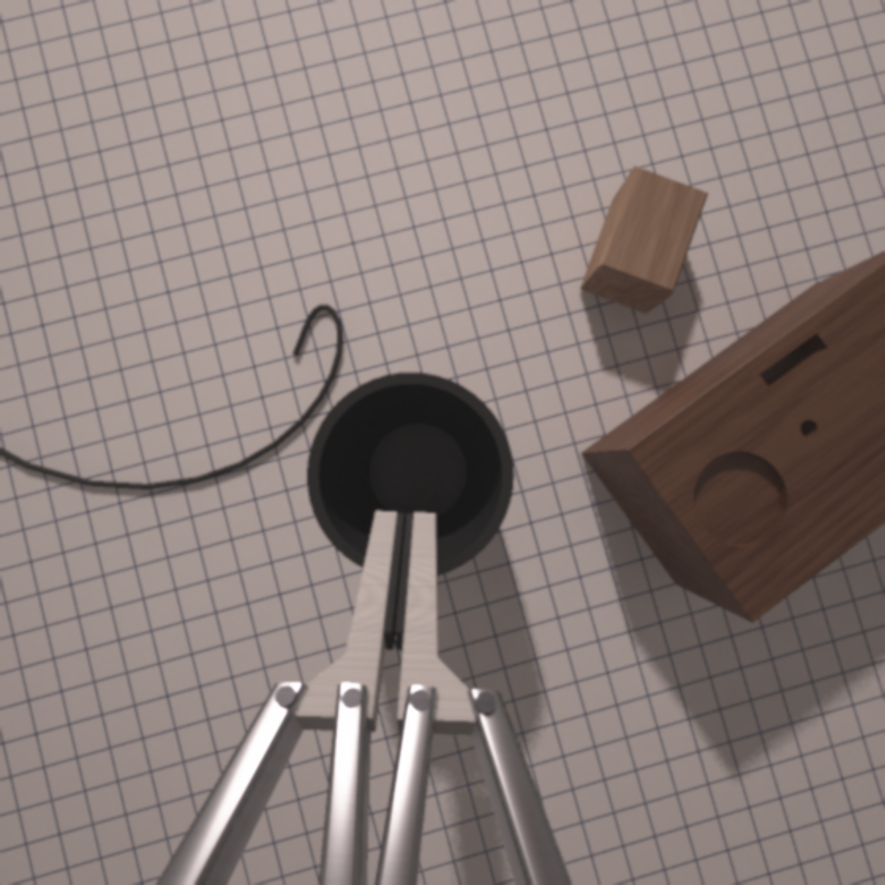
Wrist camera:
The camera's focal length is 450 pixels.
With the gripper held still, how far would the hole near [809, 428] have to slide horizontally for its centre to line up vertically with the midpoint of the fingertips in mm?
around 162 mm

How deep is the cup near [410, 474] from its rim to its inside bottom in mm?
around 65 mm

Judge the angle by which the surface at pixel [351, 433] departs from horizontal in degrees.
around 84°

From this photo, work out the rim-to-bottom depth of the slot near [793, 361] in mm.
around 11 mm

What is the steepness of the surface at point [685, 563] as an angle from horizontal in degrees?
around 90°

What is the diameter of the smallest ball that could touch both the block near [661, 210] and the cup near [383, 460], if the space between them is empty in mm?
around 92 mm

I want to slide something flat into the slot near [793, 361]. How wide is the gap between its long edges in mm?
around 8 mm

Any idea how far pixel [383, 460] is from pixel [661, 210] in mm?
around 179 mm

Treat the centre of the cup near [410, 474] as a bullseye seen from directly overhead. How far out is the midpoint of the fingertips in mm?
around 16 mm

